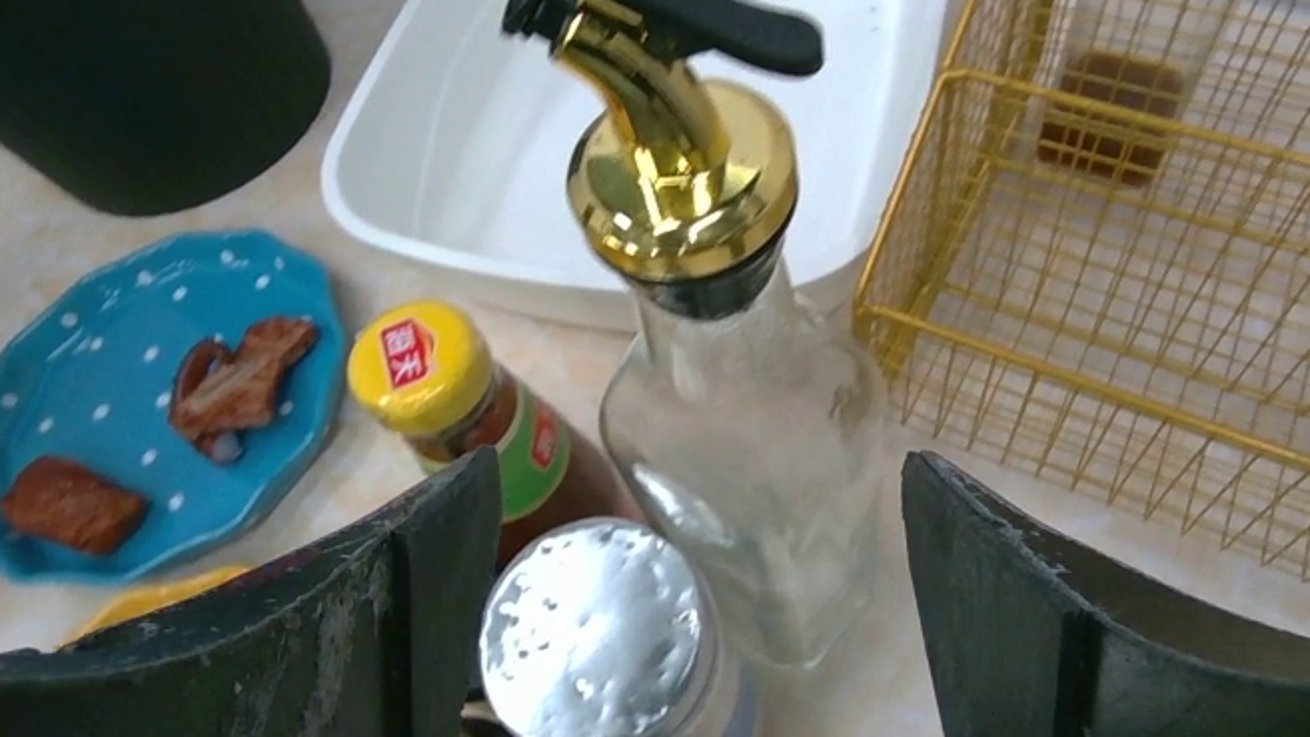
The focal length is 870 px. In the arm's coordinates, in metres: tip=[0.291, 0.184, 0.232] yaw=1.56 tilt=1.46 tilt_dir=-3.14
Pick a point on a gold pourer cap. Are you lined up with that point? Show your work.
Gold pourer cap: at (683, 170)
Where the gripper would land if lowered straight down: (786, 721)
Error right in the image ≈ 0.005 m (measured parallel to the ground, though from here the point appears left of the landing spot)
Error up in the image ≈ 0.025 m
Image right, in the arm's axes = (cos(yaw), sin(yaw)) = (cos(1.56), sin(1.56)) = (0.011, 1.000)
Image up, in the arm's axes = (-sin(yaw), cos(yaw)) = (-1.000, 0.011)
Move = error right × image right + error up × image up = 0.005 × (0.011, 1.000) + 0.025 × (-1.000, 0.011) = (-0.025, 0.005) m
Goal = tip + move = (0.291, 0.184) + (-0.025, 0.005) = (0.266, 0.189) m
Distance to move = √((-0.025)² + 0.005²) = 0.025 m
Lined up (within 0.02 m)? 0.025 ≥ 0.02, so no
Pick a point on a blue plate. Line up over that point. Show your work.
Blue plate: at (72, 396)
Where the gripper would land if lowered straight down: (786, 721)
Error right in the image ≈ -0.363 m
Error up in the image ≈ 0.163 m
Image right, in the arm's axes = (cos(yaw), sin(yaw)) = (cos(1.56), sin(1.56)) = (0.011, 1.000)
Image up, in the arm's axes = (-sin(yaw), cos(yaw)) = (-1.000, 0.011)
Move = error right × image right + error up × image up = -0.363 × (0.011, 1.000) + 0.163 × (-1.000, 0.011) = (-0.167, -0.361) m
Goal = tip + move = (0.291, 0.184) + (-0.167, -0.361) = (0.124, -0.177) m
Distance to move = √((-0.167)² + (-0.361)²) = 0.398 m
Already lined up (within 0.02 m)? 0.398 ≥ 0.02, so no
